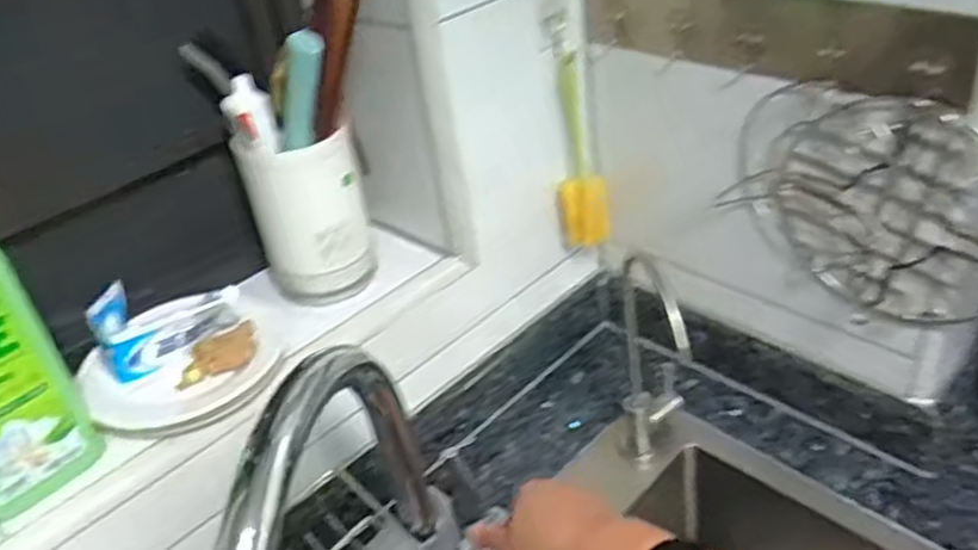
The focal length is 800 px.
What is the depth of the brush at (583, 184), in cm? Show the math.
Edges: (562, 53), (591, 246)
Physical size across the line of sight ≈ 19.7 cm
Size in the image = √((591 − 562)² + (246 − 53)²) = 195 px
Depth = focal length × physical size ÷ size in the image = 800 × 19.7 ÷ 195 = 80.8 cm
